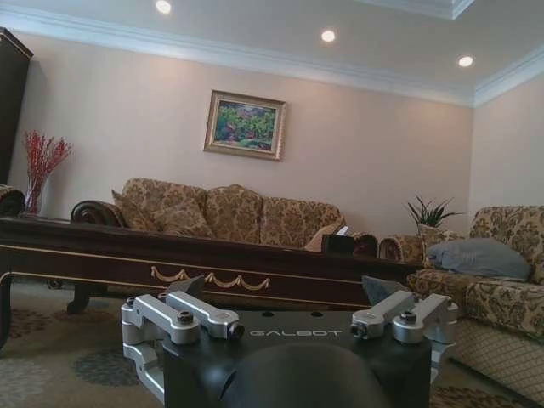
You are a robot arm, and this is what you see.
Operator: Guess how far the surface at (455,60) is from the lens. (in centimetres)
Robot: 327 centimetres
Operator: what depth is the surface at (331,233) at
(in centimetres)
Robot: 266 centimetres
Operator: In terms of distance from the camera, does the surface at (416,105) exceed the surface at (413,271)? Return a boolean.
Robot: True
